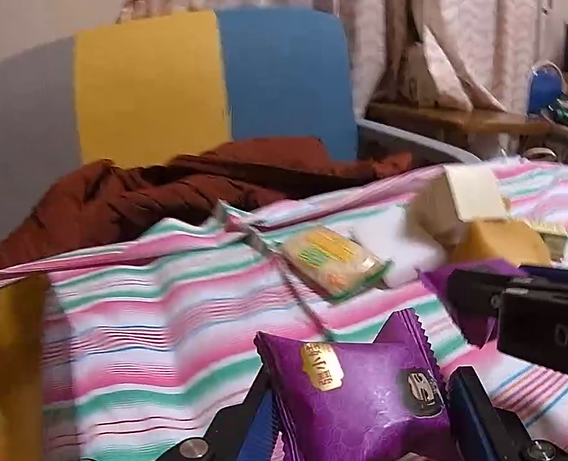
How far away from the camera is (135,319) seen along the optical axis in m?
0.301

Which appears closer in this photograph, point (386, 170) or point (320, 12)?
point (386, 170)

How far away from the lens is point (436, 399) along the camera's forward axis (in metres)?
0.091

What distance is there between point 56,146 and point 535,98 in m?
2.039

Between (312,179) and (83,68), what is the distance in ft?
2.253

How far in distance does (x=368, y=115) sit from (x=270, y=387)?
135.8 cm

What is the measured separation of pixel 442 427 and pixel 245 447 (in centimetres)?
5.1

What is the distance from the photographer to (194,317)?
0.292m

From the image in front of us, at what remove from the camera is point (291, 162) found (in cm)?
61.1

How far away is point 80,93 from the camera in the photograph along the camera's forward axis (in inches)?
32.50

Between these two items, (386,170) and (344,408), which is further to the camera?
(386,170)

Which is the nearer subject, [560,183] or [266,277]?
[266,277]

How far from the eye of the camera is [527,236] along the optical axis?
0.293m

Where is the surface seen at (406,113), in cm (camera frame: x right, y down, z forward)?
(38.1, -38.5, 118.3)

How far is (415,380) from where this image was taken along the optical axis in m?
0.095

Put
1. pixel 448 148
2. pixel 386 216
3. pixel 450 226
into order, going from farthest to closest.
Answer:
pixel 448 148, pixel 386 216, pixel 450 226

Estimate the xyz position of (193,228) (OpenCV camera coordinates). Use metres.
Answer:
(-0.101, -0.003, 0.424)

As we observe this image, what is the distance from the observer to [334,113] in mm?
1071

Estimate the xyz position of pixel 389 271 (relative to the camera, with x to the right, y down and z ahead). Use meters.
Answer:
(0.086, 0.034, 0.312)

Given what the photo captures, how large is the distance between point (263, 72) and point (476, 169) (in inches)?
31.16

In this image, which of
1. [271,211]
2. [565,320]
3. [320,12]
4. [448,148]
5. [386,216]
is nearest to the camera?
[565,320]

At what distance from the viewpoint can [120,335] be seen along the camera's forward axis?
0.278 meters

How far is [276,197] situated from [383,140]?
1.816 feet
